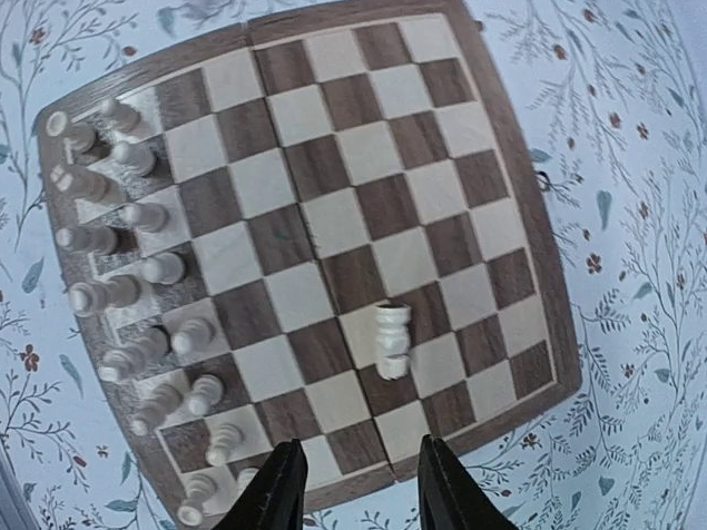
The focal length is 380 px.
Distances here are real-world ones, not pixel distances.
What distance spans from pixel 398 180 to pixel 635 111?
25.3 cm

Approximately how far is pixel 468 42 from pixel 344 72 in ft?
0.278

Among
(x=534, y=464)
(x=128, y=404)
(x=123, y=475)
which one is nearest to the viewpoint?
(x=128, y=404)

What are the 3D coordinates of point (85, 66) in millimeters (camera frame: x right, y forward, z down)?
(-183, 190, -135)

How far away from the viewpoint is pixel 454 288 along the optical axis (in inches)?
8.04

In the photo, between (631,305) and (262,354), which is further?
(631,305)

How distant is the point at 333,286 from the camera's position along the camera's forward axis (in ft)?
0.634

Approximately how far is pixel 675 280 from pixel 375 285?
0.977 ft

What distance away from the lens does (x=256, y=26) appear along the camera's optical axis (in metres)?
0.183

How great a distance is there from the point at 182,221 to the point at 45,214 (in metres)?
0.113

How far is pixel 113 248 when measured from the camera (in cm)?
17.5

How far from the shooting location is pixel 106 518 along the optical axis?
0.197 m

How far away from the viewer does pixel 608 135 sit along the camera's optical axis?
0.819 feet

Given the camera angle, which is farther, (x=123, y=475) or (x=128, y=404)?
(x=123, y=475)

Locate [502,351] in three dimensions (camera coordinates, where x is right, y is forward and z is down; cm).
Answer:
(8.9, 21.0, 5.1)

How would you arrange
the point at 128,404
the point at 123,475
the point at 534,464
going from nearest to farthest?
the point at 128,404 → the point at 123,475 → the point at 534,464

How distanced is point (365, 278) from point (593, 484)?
296 mm

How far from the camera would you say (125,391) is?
0.178 m

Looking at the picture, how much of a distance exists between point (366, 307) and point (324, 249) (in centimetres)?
3.7

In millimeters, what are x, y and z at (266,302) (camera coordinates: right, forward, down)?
(-44, 189, 19)

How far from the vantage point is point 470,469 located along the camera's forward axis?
9.34 inches

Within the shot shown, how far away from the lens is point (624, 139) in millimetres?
253
